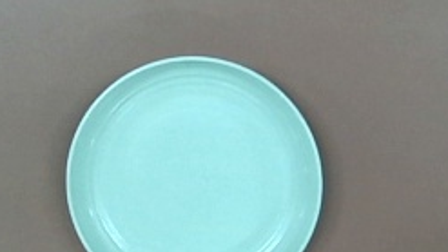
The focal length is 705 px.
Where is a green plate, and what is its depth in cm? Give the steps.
Pixel: (195, 181)
Opposite edges: (66, 183), (323, 183)
Apparent size = 323 − 66 = 257 px
Actual size ≈ 20.0 cm
Depth = focal length × actual size ÷ apparent size = 705 × 20.0 ÷ 257 = 54.9 cm
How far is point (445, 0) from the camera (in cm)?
54.1
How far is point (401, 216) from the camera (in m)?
0.571
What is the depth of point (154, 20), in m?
0.548
